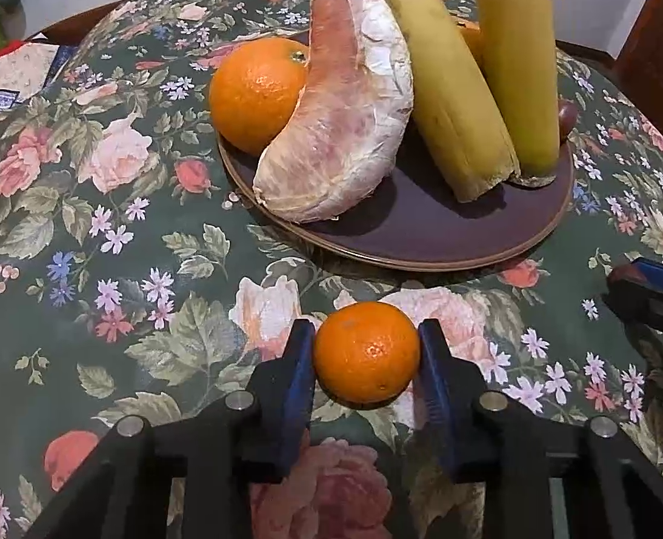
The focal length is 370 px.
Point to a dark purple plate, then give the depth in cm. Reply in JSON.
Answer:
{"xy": [428, 222], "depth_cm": 15.9}

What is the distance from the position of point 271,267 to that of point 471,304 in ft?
0.260

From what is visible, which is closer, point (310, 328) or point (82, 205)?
point (310, 328)

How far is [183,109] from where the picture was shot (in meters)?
0.181

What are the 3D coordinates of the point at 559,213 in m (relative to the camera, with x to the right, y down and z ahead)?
(0.104, -0.024, 0.147)

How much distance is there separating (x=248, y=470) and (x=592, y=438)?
7.2 cm

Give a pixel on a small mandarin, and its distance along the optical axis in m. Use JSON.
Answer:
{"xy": [365, 353], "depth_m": 0.103}

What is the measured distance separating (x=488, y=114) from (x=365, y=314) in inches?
3.80

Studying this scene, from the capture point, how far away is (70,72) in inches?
8.08

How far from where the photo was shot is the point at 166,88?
18.9 centimetres

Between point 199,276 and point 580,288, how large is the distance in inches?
6.49

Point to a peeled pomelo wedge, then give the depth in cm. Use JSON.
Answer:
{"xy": [338, 113], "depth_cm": 12.3}

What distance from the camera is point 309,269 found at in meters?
0.147

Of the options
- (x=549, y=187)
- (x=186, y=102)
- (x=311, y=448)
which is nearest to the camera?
(x=311, y=448)

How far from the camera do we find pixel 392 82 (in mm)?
114

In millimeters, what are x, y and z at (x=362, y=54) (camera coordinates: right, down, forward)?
(9, -75, 114)

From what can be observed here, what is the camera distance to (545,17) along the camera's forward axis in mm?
115

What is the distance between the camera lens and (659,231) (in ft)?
0.548

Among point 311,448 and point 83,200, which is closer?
point 311,448

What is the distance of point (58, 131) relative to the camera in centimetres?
16.3
